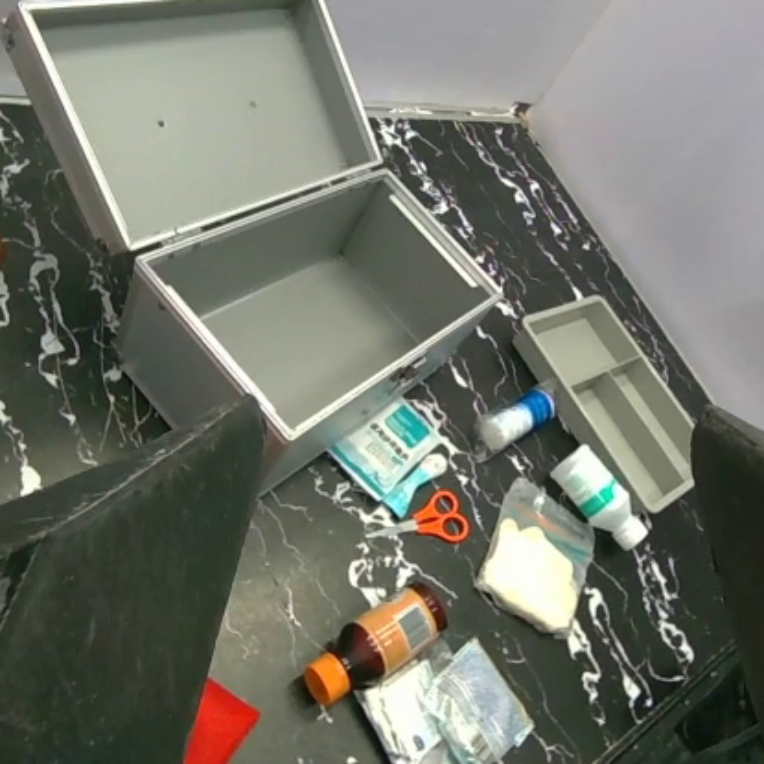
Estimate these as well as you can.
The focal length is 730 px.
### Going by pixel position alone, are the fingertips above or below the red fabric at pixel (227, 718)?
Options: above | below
above

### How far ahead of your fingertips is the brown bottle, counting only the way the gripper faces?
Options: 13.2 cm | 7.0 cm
7.0 cm

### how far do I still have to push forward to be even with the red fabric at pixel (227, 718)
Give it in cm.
1.4 cm

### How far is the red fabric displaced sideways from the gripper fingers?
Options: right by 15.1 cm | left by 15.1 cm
left by 15.1 cm

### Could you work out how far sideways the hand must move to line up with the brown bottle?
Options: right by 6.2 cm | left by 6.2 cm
left by 6.2 cm

